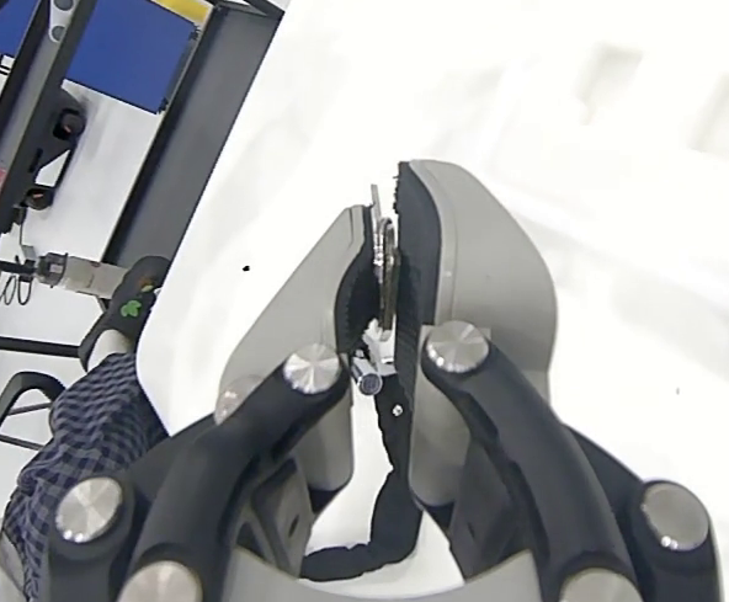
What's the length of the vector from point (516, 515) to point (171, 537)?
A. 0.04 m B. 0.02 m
A.
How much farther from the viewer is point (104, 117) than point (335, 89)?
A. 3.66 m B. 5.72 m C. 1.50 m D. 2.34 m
D.
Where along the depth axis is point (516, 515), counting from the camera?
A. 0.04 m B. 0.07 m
B.
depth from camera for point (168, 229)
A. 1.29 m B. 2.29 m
A.
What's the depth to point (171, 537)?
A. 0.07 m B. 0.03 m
A.
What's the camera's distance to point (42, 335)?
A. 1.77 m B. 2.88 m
B.
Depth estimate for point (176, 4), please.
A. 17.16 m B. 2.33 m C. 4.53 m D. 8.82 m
B.
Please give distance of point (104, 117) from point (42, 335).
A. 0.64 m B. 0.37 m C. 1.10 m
C.
